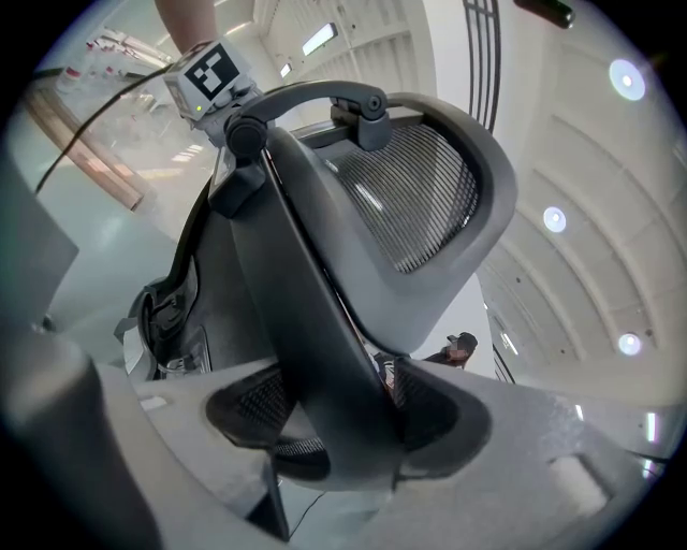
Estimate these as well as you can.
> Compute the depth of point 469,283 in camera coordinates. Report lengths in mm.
3180
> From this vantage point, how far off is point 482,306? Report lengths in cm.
288
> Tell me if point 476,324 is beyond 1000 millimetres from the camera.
Yep.
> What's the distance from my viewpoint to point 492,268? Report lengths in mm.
4988
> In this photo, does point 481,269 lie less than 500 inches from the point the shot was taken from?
Yep.
